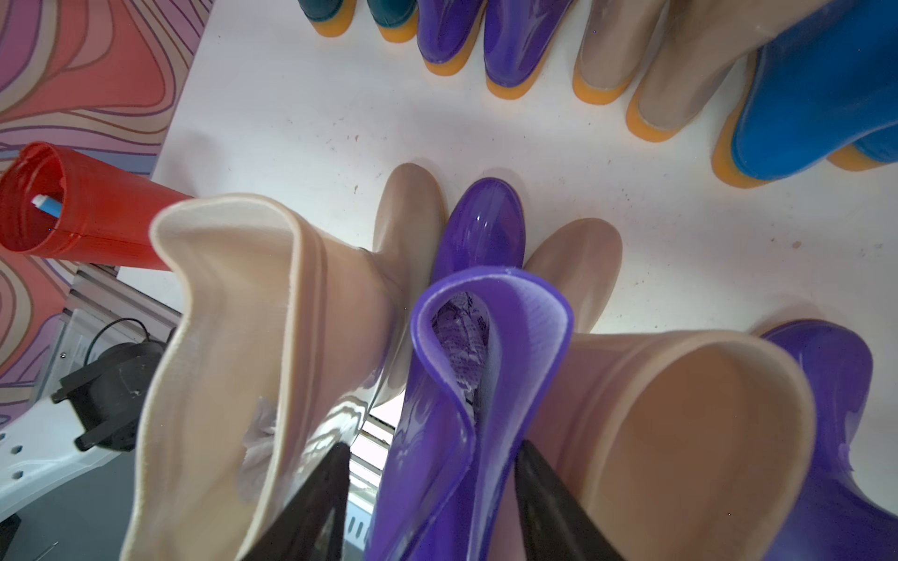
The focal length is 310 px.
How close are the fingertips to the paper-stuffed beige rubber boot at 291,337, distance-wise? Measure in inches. 2.4 inches, roughly.
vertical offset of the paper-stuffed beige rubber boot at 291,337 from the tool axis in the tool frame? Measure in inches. Move 0.9 inches up.
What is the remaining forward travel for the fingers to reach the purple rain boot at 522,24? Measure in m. It's 0.281 meters.
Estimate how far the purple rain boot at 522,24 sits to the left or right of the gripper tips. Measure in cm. 7.6 centimeters right.
